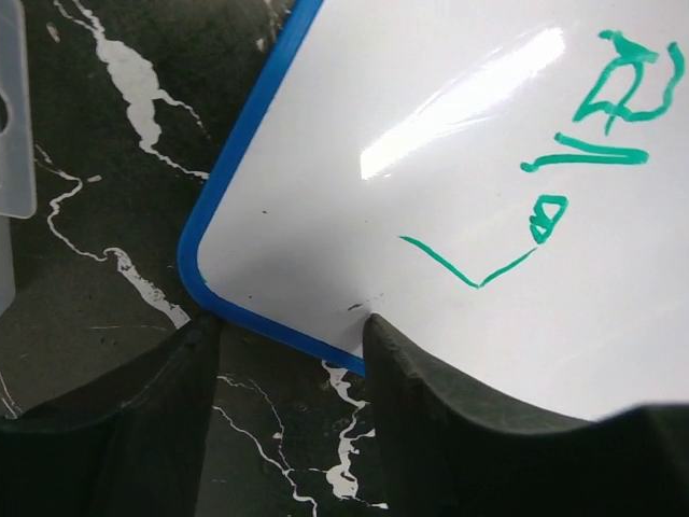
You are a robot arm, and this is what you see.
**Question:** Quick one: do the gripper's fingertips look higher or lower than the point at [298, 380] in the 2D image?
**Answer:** Higher.

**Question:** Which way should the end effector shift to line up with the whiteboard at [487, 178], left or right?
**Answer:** Right.

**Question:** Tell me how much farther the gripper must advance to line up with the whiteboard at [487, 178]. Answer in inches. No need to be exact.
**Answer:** 1 in.

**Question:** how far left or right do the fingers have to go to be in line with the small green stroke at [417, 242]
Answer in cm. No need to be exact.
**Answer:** Right by 4 cm.

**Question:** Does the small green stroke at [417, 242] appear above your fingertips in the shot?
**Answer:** Yes.

